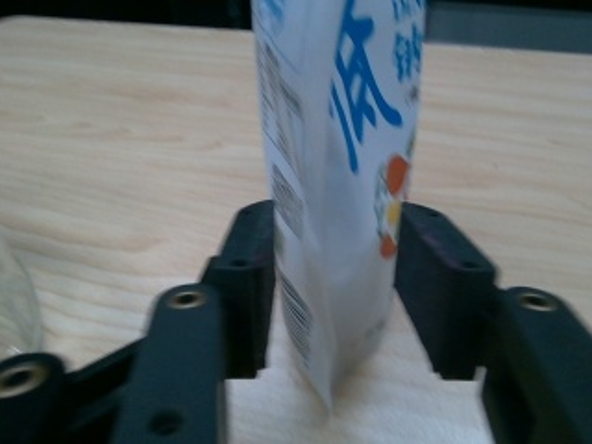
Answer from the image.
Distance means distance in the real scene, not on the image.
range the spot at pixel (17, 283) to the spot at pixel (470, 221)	236 mm
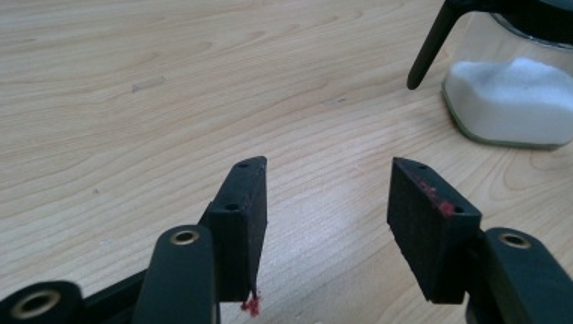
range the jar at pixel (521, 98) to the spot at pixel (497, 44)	33 mm
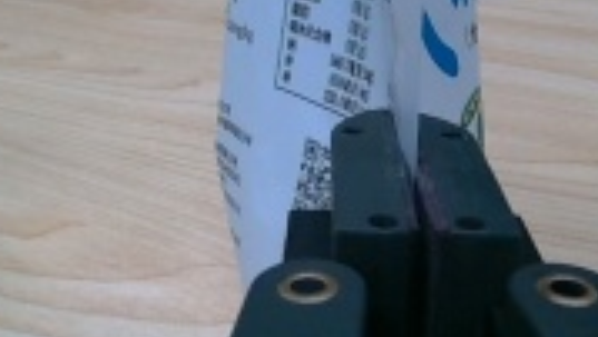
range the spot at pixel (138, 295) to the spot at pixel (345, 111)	120 mm
